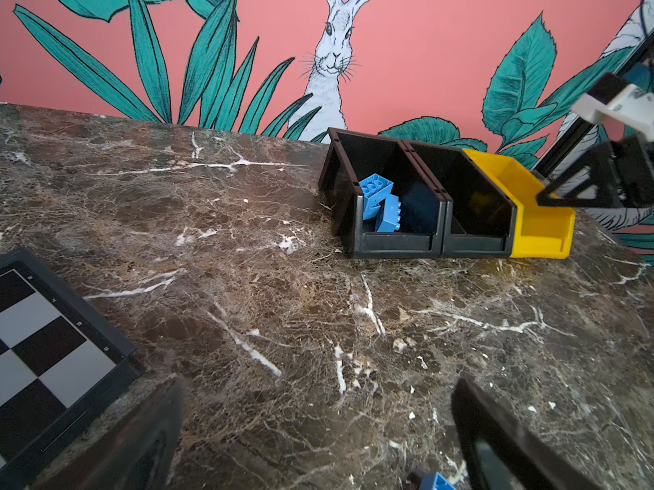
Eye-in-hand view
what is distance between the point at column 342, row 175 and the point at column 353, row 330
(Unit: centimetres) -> 18.3 cm
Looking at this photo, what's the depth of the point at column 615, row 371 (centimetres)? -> 34.6 cm
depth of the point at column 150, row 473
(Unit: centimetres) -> 7.9 cm
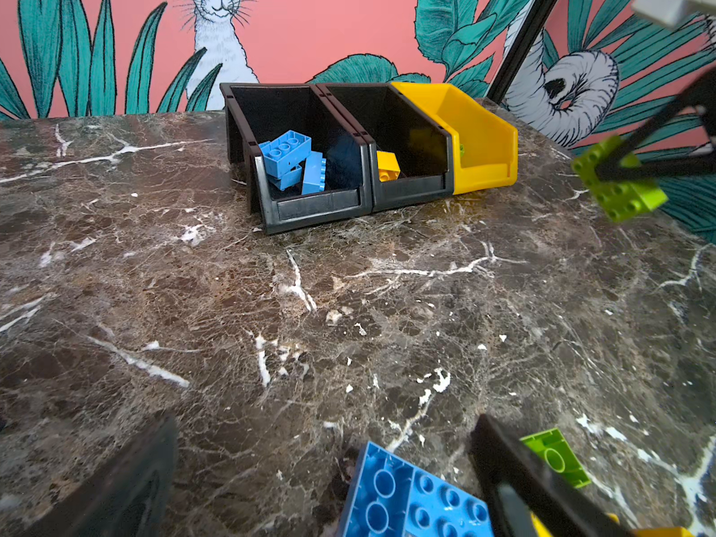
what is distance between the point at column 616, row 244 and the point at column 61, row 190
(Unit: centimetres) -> 68.2 cm
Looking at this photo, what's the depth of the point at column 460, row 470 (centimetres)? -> 22.3 cm
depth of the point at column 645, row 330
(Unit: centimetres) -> 36.3 cm
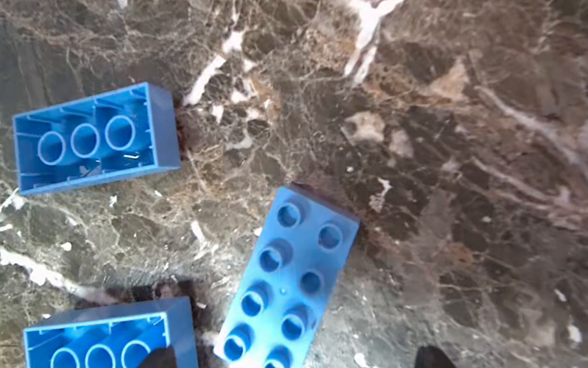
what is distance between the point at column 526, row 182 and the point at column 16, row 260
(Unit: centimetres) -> 22.7 cm
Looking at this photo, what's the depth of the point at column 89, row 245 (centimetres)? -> 18.2 cm
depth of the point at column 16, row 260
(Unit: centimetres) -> 19.0 cm
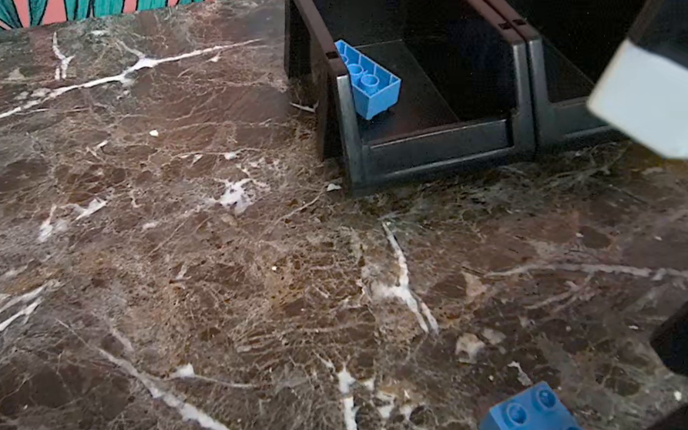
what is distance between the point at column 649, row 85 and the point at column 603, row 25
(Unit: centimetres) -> 30.5 cm
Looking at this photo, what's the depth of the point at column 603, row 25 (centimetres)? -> 40.4 cm
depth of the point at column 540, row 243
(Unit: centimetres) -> 32.7 cm
